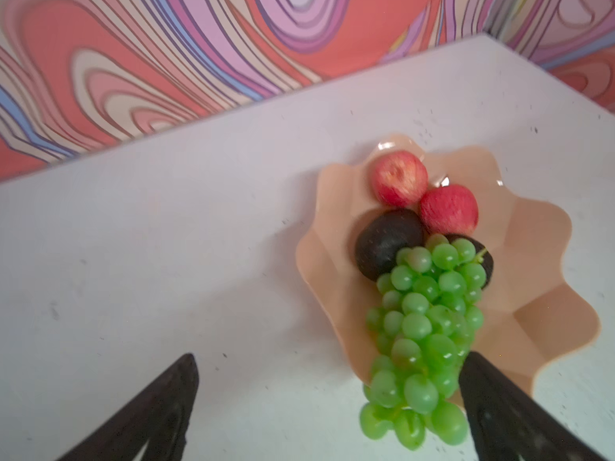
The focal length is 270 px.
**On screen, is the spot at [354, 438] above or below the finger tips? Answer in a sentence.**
The spot at [354, 438] appears below the finger tips in the picture.

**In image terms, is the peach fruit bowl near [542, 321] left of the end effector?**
no

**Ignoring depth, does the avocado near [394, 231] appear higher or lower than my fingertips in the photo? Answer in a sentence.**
In the photo, the avocado near [394, 231] appears higher than the fingertips.

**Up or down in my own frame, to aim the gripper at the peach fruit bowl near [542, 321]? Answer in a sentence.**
Shift down.

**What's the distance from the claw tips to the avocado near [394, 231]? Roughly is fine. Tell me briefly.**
Close to 7 inches.

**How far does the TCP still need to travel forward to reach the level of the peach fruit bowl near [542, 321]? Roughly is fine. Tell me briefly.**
4 inches more.

